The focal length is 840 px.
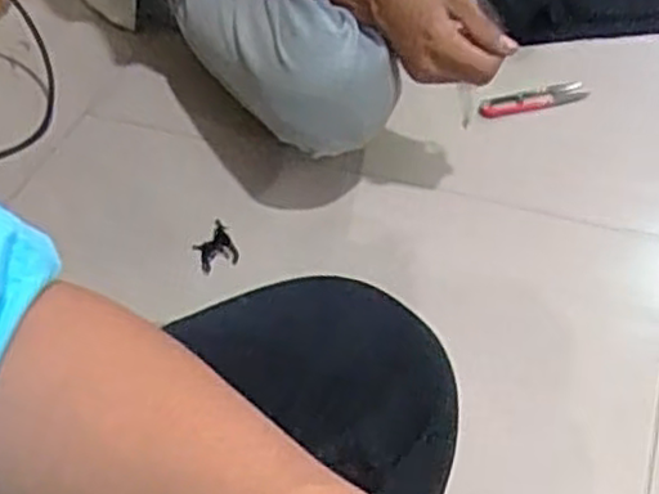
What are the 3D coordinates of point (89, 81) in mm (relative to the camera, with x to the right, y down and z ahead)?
(-233, -163, 926)

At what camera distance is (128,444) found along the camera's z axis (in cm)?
28.7

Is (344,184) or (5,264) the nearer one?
(5,264)

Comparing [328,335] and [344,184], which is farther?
[344,184]

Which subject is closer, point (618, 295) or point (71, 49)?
point (618, 295)

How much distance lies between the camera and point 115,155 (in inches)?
33.95

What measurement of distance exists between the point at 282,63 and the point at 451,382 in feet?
1.117

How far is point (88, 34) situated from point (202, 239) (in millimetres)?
306

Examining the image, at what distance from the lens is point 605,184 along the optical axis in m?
0.777

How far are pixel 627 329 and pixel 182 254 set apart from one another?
392 millimetres

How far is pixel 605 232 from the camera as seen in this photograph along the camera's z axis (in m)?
0.747

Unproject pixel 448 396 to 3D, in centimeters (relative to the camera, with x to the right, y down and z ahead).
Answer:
(6.3, 7.9, 43.7)

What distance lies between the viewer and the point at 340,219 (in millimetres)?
771

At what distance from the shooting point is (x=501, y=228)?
2.514 ft

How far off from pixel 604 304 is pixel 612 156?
180 mm

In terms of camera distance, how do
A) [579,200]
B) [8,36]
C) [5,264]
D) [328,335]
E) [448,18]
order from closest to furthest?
[5,264], [328,335], [448,18], [579,200], [8,36]

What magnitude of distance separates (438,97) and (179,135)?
24.8cm

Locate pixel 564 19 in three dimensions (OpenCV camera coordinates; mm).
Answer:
(267, -257, 949)

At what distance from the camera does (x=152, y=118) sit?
87.2cm

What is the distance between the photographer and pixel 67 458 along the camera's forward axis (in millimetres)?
300

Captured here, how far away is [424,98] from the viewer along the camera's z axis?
0.805 meters

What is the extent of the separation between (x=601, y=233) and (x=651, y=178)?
8.5 cm

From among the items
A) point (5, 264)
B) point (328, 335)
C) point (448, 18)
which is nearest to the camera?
point (5, 264)
